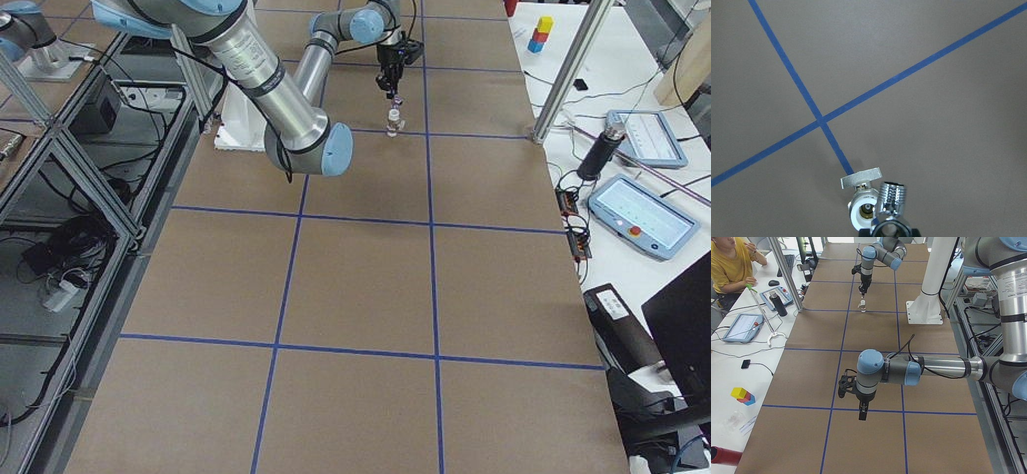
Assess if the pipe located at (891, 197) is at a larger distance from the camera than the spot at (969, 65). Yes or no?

No.

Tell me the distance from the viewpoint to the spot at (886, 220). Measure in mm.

144

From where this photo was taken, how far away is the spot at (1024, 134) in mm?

324

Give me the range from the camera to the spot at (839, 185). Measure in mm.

316

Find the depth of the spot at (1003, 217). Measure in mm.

309

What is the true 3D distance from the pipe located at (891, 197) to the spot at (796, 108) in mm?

222

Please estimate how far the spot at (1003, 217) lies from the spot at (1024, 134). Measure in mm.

119

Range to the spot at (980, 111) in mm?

328

